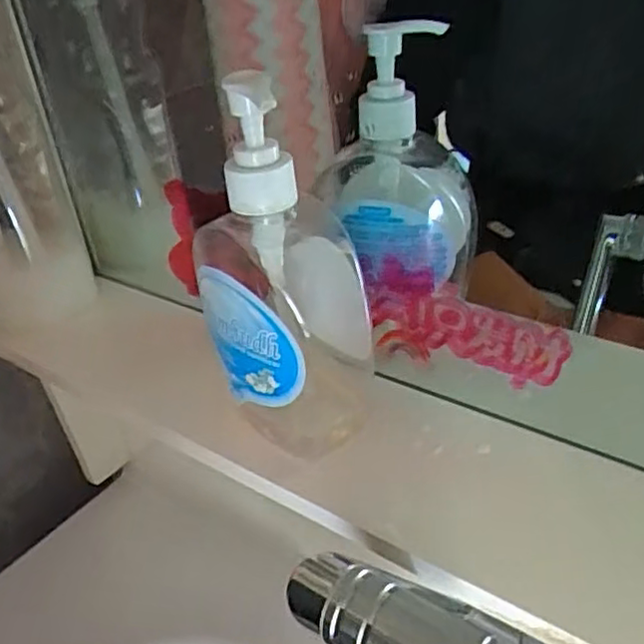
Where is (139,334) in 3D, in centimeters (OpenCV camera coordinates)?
(-12.4, 0.8, 45.7)

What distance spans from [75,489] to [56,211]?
35.7 cm

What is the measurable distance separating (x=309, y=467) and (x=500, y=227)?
1.285ft

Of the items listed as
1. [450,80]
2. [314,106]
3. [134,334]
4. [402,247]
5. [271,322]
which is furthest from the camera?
[450,80]

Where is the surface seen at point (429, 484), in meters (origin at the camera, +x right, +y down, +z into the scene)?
(0.055, 0.083, 0.343)

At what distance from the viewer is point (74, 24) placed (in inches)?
18.37

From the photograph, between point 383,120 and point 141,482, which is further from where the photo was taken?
point 141,482

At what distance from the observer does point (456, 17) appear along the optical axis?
0.540 meters

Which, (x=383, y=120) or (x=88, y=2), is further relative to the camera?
(x=88, y=2)

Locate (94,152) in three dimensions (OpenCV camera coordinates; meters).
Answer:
(-0.172, -0.128, 0.508)

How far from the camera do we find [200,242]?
1.073 ft

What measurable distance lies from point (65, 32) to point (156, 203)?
132 mm

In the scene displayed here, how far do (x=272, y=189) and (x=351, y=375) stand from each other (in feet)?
0.412

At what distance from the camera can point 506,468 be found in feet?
1.106

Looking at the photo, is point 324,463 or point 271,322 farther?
point 324,463

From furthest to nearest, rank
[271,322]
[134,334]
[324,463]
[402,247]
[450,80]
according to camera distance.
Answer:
[450,80] > [134,334] > [402,247] > [324,463] > [271,322]

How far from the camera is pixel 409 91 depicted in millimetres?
368

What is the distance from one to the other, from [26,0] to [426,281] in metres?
0.336

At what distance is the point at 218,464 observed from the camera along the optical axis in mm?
357

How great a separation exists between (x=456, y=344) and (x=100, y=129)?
0.318m

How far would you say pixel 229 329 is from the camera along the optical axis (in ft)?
1.056

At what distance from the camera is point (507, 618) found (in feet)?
0.892

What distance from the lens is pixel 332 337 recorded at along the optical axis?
0.376 m
